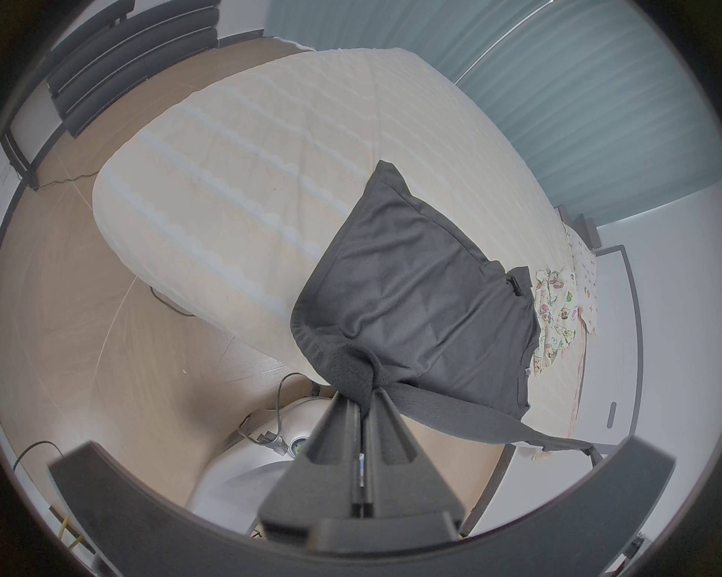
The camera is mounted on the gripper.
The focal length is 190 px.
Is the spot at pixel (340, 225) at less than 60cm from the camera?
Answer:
Yes.
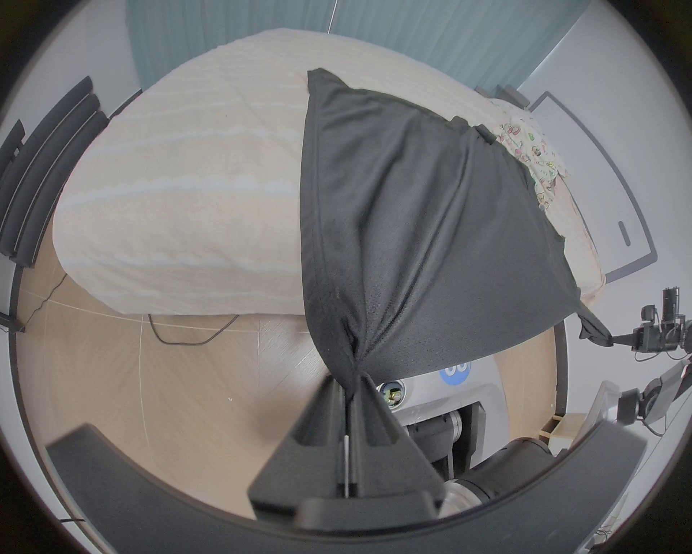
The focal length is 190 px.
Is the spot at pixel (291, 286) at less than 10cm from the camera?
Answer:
No.
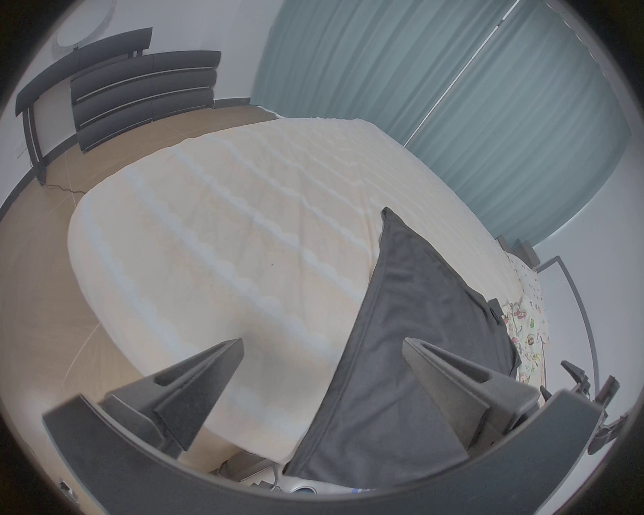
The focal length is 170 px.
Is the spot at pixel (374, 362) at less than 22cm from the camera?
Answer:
Yes.
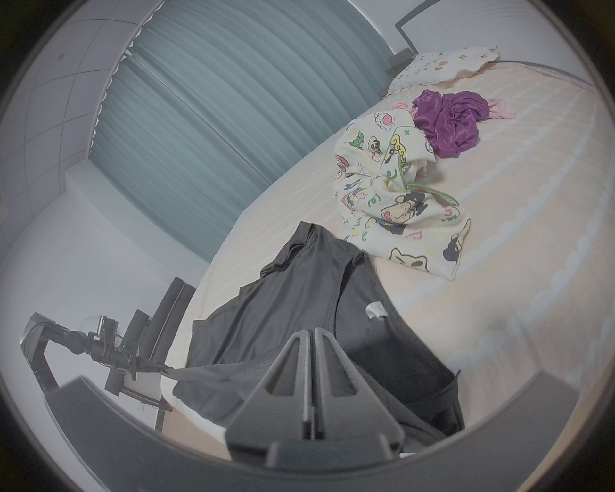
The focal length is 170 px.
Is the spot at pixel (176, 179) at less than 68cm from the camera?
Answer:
No.
